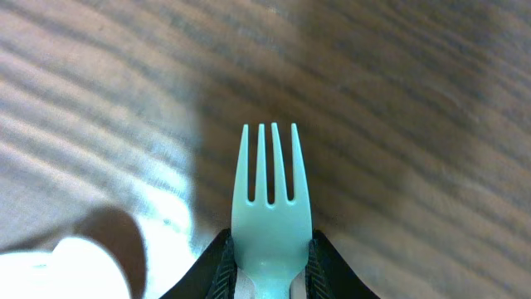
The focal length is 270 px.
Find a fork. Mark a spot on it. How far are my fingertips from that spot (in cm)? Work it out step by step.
Where the fingertips would meet: pixel (264, 245), depth ≈ 9.5 cm
Fork: pixel (270, 227), depth ≈ 8.6 cm
Forward = object depth - fingertip depth = 8.6 - 9.5 = -0.9 cm
Right of the fingertips ≈ 0.2 cm
Down from the fingertips ≈ -0.9 cm
Straight-line distance = √(forward² + right² + down²) = √((-0.9)² + 0.2² + (-0.9)²) = 1.3 cm
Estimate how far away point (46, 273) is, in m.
0.100
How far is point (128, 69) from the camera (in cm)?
8.7
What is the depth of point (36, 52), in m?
0.086
